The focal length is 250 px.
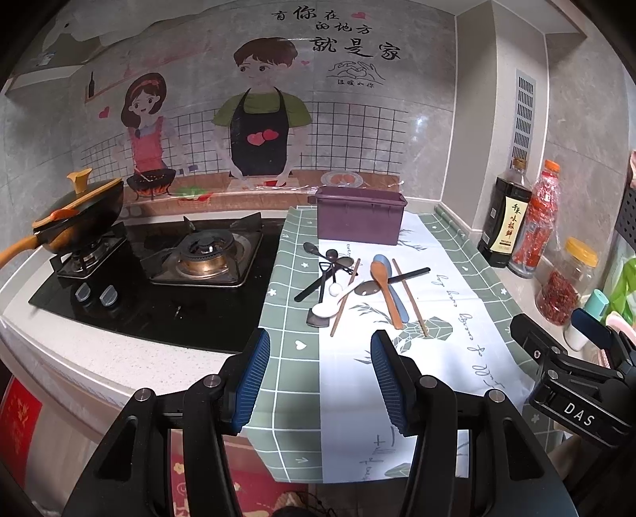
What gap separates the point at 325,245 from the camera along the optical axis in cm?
52.7

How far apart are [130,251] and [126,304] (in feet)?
0.734

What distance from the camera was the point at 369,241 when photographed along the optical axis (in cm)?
53.7

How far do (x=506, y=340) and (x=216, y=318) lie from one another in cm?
46.2

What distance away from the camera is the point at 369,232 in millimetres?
525

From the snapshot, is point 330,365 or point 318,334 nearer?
point 330,365

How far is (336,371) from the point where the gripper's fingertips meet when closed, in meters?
0.174

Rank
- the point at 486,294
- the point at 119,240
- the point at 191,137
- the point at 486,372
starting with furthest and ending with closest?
the point at 191,137 > the point at 119,240 > the point at 486,294 > the point at 486,372

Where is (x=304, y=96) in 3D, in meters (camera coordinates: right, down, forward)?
(-0.038, -0.447, 0.517)

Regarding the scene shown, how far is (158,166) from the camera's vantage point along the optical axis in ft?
1.971

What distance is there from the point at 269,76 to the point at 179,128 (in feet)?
0.985

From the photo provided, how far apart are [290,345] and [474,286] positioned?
0.371m

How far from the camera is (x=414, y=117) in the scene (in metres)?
0.540

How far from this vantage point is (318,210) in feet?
1.683

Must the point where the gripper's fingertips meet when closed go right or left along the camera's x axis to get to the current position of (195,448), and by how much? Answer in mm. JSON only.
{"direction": "left", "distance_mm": 33}

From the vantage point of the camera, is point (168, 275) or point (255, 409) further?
point (168, 275)

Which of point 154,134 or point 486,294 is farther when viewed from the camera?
point 154,134

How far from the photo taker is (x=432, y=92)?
0.491 metres

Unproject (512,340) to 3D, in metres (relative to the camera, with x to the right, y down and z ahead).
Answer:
(0.321, 0.119, 0.298)

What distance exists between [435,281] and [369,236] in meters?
0.176

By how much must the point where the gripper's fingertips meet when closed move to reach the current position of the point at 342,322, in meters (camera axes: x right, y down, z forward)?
(0.035, 0.043, 0.217)

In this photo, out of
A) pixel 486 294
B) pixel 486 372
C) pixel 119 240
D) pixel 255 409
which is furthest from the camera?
pixel 119 240

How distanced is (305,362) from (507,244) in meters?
0.511

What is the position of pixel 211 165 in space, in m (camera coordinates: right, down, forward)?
(-0.312, -0.302, 0.618)

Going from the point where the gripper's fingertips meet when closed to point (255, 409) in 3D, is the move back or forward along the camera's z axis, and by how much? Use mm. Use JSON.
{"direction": "forward", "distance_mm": 95}

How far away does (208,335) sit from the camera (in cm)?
30.8

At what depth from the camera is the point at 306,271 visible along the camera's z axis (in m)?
0.448
